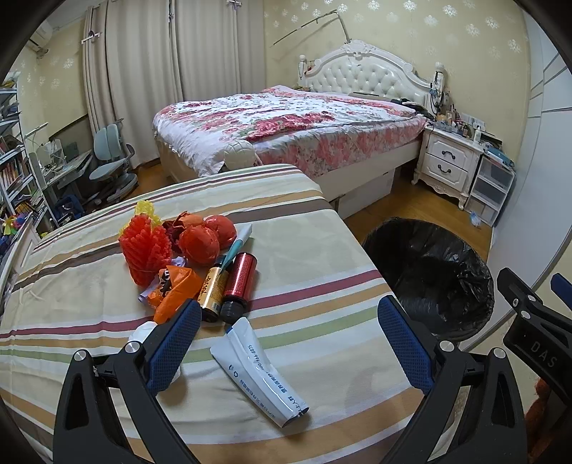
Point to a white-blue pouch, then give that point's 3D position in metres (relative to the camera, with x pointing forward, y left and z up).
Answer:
(265,375), at (0.127, 0.016, -0.091)

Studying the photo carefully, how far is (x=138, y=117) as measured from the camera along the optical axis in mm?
1858

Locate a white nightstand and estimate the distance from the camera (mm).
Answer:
(450,161), 1306 mm

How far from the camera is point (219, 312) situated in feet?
0.596

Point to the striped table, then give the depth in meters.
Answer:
[304, 250], 0.256 meters

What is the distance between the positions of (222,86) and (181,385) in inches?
126.38

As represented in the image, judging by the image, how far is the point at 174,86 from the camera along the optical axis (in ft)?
6.298

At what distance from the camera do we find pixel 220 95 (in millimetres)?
2394

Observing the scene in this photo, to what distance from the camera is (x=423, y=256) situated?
39.9 centimetres

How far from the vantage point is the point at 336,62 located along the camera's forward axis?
190.7 cm

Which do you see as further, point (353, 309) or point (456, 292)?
point (456, 292)

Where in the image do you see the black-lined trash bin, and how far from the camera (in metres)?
(433, 275), 0.386 metres

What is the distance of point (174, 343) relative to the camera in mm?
77

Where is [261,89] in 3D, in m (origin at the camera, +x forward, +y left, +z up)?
(2.705, 0.406, 2.274)

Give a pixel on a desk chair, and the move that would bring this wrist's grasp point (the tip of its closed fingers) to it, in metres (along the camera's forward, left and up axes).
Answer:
[111, 161], offset (1.578, 1.963, 0.911)

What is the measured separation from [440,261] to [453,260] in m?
0.031

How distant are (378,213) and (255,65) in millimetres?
2801

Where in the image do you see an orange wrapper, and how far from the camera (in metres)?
(175, 289), 0.171 metres

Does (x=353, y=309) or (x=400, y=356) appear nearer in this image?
(x=400, y=356)

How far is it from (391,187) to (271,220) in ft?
5.426

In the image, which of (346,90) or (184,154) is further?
(346,90)

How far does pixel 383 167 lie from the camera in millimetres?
1253

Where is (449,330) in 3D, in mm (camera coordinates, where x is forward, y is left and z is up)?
(296, -296, -166)
